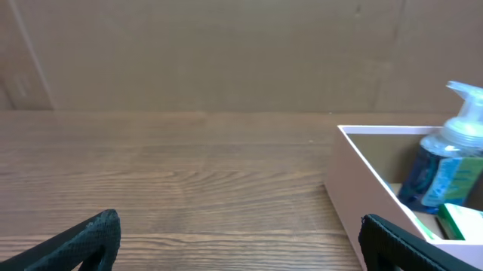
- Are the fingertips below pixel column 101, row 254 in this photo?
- No.
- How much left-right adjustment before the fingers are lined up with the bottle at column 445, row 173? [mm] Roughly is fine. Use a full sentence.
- The horizontal offset in the image from the tool tip to the bottle at column 445, row 173 is 246 millimeters right.
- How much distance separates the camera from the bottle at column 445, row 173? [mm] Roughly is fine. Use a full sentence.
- The image puts the bottle at column 445, row 173 at a depth of 293 millimeters.
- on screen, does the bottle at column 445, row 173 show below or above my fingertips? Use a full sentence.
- In the frame, the bottle at column 445, row 173 is above the fingertips.
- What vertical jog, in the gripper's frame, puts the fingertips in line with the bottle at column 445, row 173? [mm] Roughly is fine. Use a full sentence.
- The TCP, moving up or down in the gripper frame to center on the bottle at column 445, row 173, needs to go 97 millimeters down.
